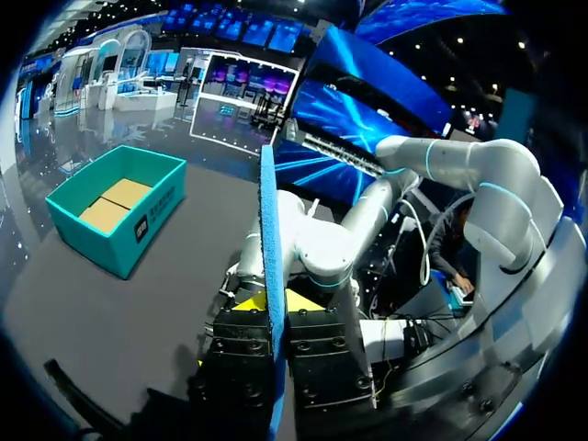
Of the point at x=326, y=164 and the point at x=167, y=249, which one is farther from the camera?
The point at x=326, y=164

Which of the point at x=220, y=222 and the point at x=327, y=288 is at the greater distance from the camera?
The point at x=220, y=222

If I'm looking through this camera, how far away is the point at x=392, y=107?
1.734 metres

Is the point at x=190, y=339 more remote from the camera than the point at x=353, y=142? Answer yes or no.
No

